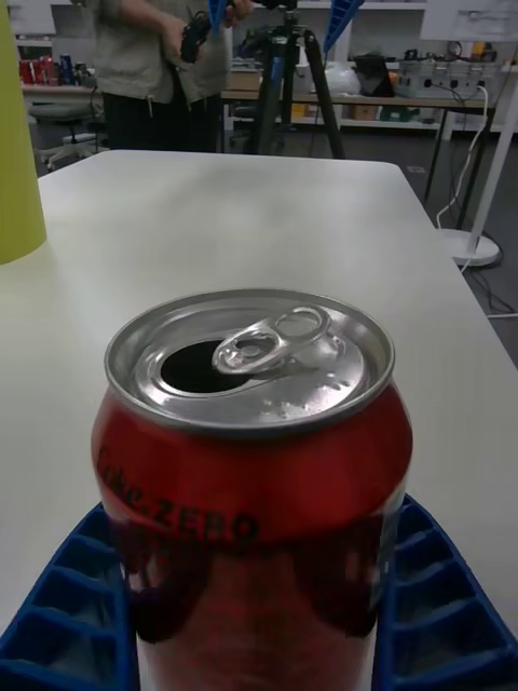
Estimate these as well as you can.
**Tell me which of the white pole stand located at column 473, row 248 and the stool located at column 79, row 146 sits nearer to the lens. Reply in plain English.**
The white pole stand is nearer.

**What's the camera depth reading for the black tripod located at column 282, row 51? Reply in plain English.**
About 117.4 centimeters from the camera.

